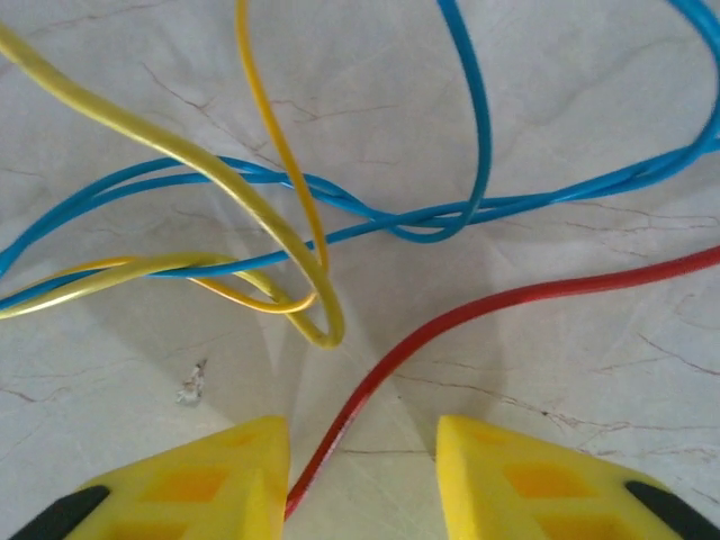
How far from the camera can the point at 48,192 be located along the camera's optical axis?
0.314ft

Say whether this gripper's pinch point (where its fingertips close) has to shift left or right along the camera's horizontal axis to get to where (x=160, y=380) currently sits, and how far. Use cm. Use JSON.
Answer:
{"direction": "left", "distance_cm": 4.4}

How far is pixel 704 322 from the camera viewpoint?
0.286 feet

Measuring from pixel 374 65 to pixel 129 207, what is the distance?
0.059 metres

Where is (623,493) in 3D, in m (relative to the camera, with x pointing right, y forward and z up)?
(0.037, 0.060, -0.031)

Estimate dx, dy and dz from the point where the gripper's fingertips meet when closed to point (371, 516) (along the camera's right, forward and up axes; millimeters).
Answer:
(2, 2, -18)

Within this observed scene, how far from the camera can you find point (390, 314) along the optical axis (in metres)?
0.092

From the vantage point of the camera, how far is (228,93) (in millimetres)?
92

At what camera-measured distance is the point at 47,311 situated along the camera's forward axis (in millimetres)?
97

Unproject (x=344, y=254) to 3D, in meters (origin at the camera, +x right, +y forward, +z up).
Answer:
(-0.002, 0.092, 0.003)

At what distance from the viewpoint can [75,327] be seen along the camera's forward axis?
0.097m

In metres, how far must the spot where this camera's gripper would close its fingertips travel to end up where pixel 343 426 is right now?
0.004

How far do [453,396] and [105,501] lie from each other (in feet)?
0.209

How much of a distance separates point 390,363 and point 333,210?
34 mm

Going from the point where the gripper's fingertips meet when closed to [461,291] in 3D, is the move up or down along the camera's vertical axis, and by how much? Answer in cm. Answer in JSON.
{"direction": "up", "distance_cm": 3.1}

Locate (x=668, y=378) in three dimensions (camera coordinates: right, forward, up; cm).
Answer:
(6.3, 8.8, -2.2)

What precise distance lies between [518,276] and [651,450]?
0.148 feet

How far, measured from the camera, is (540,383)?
0.090 metres

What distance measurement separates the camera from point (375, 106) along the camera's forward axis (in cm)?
8.9

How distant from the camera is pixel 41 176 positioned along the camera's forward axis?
0.096 metres

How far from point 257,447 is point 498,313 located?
0.053m
